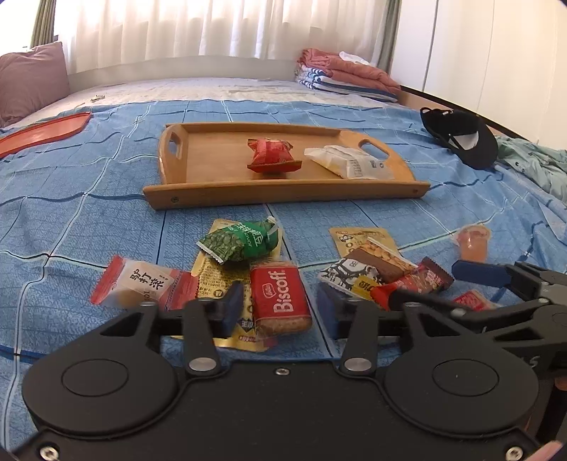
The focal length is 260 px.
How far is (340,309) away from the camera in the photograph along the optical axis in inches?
3.95

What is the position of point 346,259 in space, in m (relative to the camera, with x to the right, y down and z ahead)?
(0.050, 0.028, 0.203)

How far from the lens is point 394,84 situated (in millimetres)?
1340

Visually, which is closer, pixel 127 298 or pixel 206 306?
pixel 206 306

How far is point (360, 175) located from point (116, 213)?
0.947ft

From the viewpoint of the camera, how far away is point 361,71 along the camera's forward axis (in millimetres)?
1276

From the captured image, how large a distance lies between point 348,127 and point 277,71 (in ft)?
3.810

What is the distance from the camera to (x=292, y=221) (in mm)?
263

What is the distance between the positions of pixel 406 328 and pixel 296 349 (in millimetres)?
84

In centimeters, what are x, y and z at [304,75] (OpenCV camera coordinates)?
(13.2, -91.9, 146.3)

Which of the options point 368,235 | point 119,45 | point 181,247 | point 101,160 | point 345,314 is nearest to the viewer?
point 345,314

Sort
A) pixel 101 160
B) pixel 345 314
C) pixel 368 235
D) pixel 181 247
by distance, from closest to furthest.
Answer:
pixel 345 314 → pixel 181 247 → pixel 368 235 → pixel 101 160

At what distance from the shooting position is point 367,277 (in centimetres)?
18.2

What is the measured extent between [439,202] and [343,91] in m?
1.180

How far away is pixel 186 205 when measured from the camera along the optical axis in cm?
25.3

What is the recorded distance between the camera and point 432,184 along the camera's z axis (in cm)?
40.8

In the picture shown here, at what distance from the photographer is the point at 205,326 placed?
7.9 cm

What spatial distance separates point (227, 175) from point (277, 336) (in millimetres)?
216

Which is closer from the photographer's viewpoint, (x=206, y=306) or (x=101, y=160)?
(x=206, y=306)

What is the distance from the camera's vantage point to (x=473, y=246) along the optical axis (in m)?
0.230

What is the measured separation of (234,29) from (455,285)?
167.7 cm

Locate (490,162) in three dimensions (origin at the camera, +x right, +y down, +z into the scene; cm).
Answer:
(58.1, -17.2, 56.0)

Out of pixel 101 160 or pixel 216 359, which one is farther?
pixel 101 160
